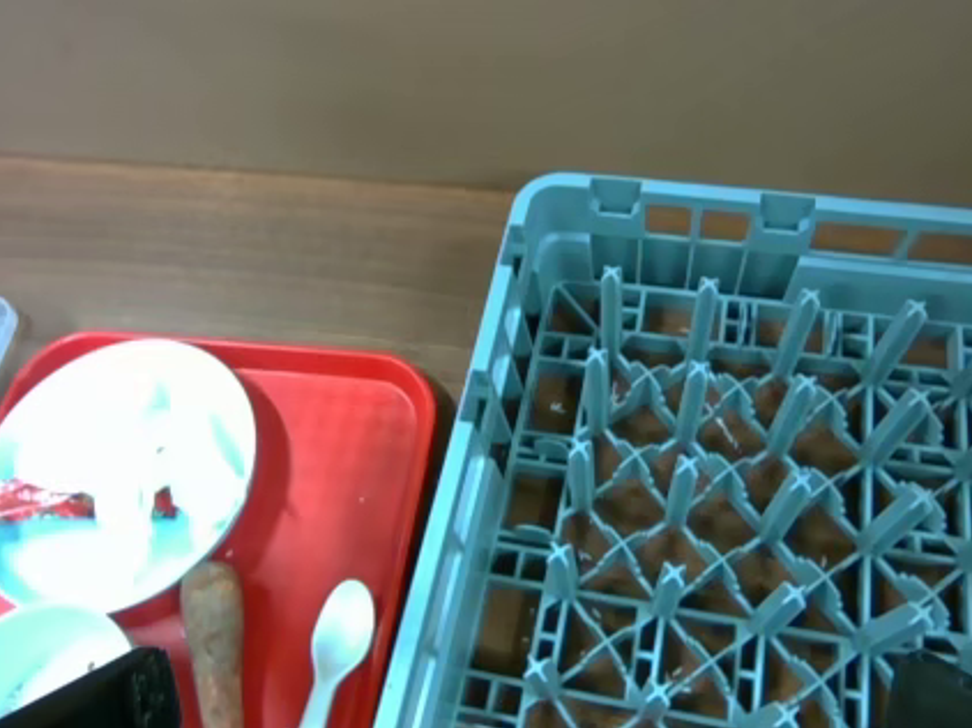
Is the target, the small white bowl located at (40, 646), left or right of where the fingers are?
left

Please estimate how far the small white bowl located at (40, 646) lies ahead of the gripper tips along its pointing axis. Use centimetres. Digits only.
24.5

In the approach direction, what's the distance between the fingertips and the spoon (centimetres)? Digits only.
25.7

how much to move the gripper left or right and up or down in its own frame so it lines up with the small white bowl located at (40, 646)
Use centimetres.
27.3 to the left / 21.6 down

